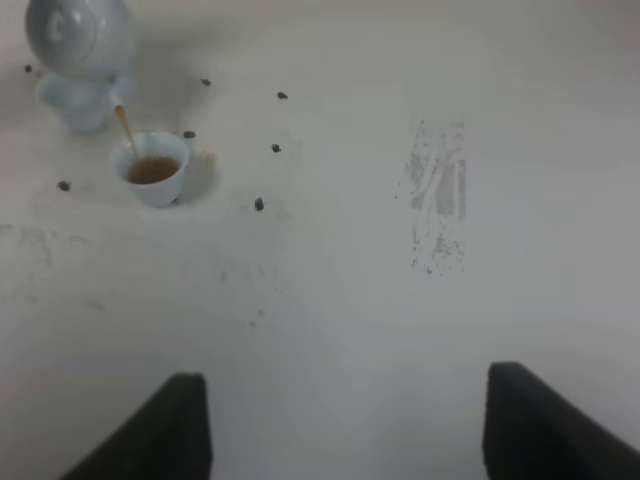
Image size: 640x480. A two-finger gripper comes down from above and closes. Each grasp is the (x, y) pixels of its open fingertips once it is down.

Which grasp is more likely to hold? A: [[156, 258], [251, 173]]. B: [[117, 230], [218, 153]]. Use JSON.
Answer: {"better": "B", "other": "misses"}

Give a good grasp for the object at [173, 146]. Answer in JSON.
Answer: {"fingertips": [[99, 197], [210, 165]]}

